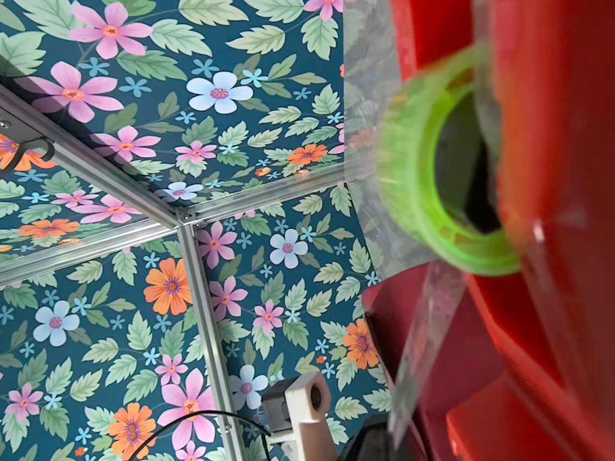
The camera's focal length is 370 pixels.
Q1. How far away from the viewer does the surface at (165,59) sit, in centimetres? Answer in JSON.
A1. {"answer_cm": 48.8}

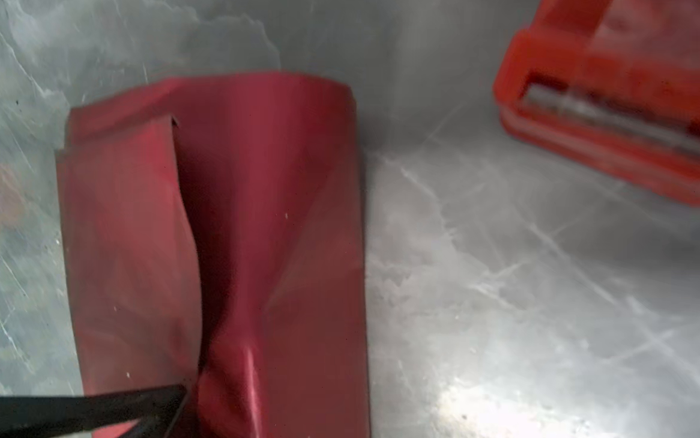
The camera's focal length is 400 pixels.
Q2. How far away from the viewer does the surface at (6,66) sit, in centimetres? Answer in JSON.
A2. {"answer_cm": 36.0}

